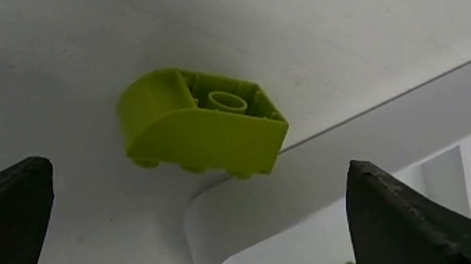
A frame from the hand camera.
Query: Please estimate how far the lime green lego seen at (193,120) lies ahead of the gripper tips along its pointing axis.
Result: 1.8 cm forward.
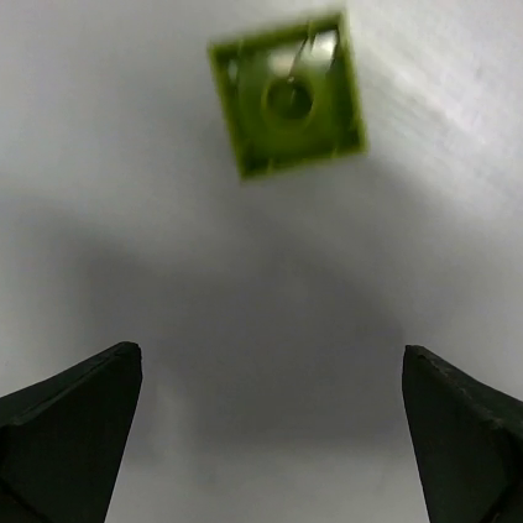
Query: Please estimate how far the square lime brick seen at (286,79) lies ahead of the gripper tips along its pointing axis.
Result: 4.4 cm forward.
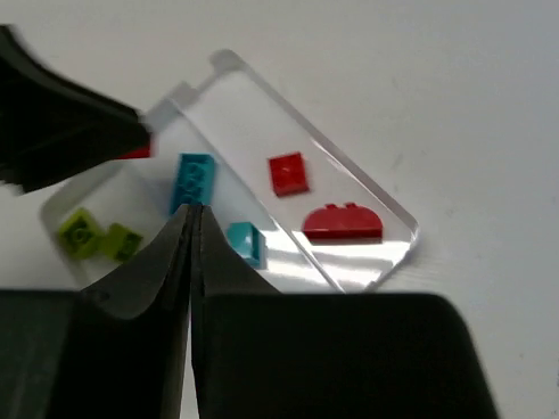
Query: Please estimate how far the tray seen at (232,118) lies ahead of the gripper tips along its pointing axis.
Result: 24.5 cm forward.
